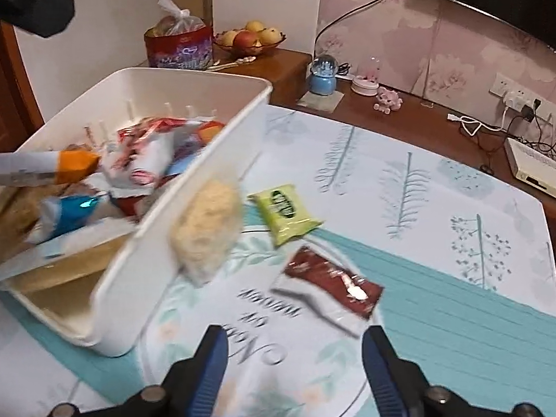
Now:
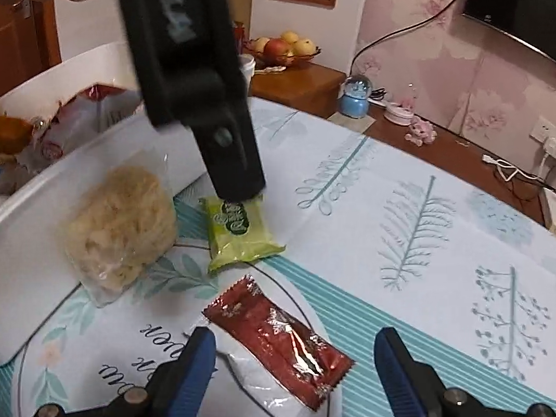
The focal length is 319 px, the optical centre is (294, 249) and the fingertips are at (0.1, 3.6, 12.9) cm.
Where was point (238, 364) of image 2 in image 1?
[315, 301]
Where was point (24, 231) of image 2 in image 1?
[151, 240]
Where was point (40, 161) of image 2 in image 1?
[130, 186]
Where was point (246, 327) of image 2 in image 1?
[313, 277]
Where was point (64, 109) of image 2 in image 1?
[139, 142]
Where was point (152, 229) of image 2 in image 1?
[234, 223]
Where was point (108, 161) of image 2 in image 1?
[199, 180]
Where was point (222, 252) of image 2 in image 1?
[282, 231]
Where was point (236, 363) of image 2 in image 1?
[313, 300]
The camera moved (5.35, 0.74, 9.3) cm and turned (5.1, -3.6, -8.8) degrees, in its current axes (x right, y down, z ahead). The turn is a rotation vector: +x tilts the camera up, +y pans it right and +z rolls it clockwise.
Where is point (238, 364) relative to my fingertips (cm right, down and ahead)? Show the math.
In image 1: (315, 301)
Lens distortion: small
Without the rotation = (315, 301) rotated by (-5.1, 3.6, 8.8) degrees = (325, 335)
Parallax in x = 325 - 238 = 87 px
Pixels from centre = 325 - 294 = 31 px
Depth = (focal length * move right - pixels from centre * move ahead) / parallax = (319 * 5.35 - 31 * 9.3) / 87 = (1706.65 - 288.3) / 87 = 1418.35 / 87 = 16.3 cm
Right of the camera ≈ -3.0 cm
Down from the camera ≈ 6.2 cm
From the fingertips = (right, down, depth) - fingertips = (-3.0, 6.2, 16.3) - (0.1, 3.6, 12.9) = (-3.1, 2.6, 3.4) cm
Would closing now pinch that exact spot? no
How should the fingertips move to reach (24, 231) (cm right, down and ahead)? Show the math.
In image 1: (151, 240)
Lens distortion: too large to triangulate
Estimated depth ≈ 11.8 cm
Right of the camera ≈ -13.7 cm
Down from the camera ≈ -0.9 cm
From the fingertips = (right, down, depth) - fingertips = (-13.7, -0.9, 11.8) - (0.1, 3.6, 12.9) = (-13.8, -4.5, -1.1) cm
Would closing now pinch that exact spot? no
